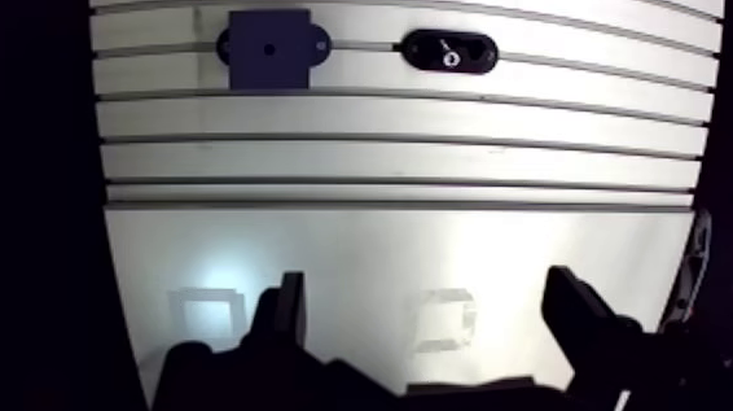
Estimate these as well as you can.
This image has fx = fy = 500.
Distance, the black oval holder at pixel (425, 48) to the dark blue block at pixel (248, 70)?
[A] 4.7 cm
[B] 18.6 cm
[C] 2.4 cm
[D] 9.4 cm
[B]
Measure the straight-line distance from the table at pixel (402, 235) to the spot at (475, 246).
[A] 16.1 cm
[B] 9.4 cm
[B]
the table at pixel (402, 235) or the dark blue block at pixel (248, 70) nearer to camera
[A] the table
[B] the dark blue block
[B]
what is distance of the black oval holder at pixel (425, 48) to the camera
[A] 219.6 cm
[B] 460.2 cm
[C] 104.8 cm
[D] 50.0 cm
[D]
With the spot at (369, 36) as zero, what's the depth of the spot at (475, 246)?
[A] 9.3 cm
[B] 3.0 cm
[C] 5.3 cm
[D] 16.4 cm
[A]
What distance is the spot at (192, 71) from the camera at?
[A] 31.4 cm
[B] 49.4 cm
[B]
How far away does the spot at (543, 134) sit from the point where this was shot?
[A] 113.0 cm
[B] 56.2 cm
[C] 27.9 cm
[B]
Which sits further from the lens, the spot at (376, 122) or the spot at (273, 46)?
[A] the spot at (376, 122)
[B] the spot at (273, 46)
[A]
